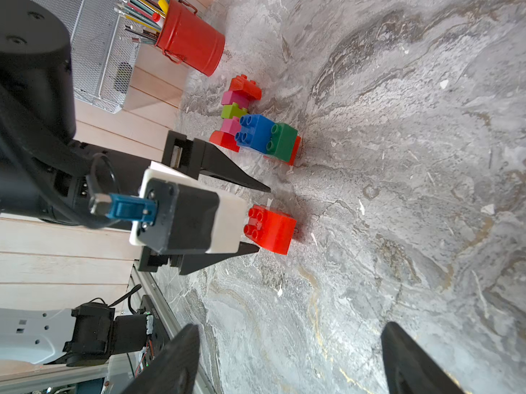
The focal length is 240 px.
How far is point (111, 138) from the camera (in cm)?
64.8
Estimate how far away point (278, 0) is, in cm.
38.5
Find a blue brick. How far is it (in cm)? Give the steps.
Location: (254, 135)
Edge pixels: (250, 147), (259, 114)
Size in the image = √((259 - 250)² + (147 - 114)²) = 34 px
True size ≈ 3.2 cm
Distance from the camera = focal length × true size / size in the image = 240 × 3.2 / 34 = 22.6 cm
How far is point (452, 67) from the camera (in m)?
0.17
